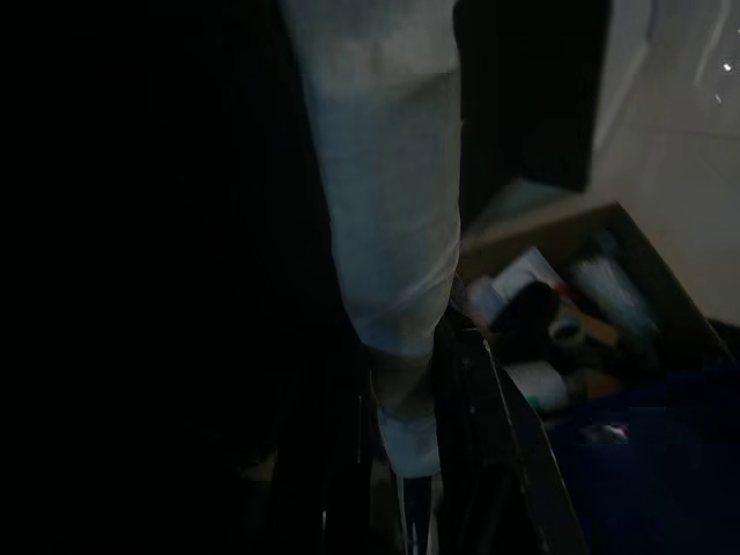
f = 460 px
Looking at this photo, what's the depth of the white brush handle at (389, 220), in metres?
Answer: I'd estimate 0.065 metres.
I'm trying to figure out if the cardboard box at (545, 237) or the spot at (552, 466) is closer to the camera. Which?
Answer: The spot at (552, 466), it seems.
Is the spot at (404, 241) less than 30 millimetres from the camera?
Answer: nope
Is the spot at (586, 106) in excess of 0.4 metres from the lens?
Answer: yep
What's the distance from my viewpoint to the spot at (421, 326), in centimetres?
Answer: 7.8 centimetres from the camera.
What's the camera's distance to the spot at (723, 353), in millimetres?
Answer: The spot at (723, 353) sits about 568 millimetres away.
